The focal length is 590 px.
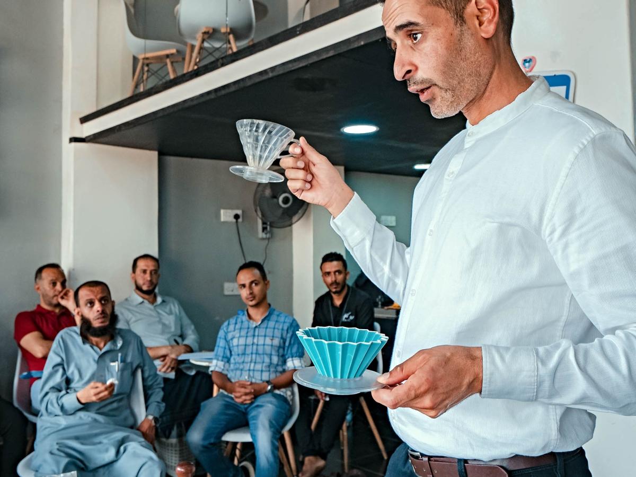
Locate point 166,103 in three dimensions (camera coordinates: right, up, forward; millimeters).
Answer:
(-993, 882, 3873)

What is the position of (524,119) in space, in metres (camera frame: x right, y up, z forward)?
(0.35, 0.20, 1.02)

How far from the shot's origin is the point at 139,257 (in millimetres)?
4715

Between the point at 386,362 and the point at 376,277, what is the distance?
4215 mm

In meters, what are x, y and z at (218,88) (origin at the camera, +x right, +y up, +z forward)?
(-0.57, 0.86, 3.39)

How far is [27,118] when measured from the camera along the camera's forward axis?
4.74 meters

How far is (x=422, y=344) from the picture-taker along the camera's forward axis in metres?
1.04

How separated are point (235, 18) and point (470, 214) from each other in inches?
142

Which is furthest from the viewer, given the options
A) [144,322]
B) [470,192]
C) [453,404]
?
[144,322]

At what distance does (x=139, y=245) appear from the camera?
507cm

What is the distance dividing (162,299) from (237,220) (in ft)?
4.40

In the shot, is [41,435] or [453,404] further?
[41,435]

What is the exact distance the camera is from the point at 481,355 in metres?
0.81

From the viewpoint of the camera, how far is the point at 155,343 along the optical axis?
14.9 ft

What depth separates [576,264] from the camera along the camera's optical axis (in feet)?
2.76

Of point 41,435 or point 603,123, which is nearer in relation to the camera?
point 603,123

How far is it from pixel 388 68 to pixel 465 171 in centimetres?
196

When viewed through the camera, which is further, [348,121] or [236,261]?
[236,261]

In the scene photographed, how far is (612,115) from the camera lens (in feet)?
5.65

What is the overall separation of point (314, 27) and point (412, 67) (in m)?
1.85

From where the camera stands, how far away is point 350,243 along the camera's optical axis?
1299 mm

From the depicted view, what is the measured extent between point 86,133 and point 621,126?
4156 millimetres

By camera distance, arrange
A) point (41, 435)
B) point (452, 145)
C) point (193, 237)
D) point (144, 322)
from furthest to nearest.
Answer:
point (193, 237) > point (144, 322) > point (41, 435) > point (452, 145)
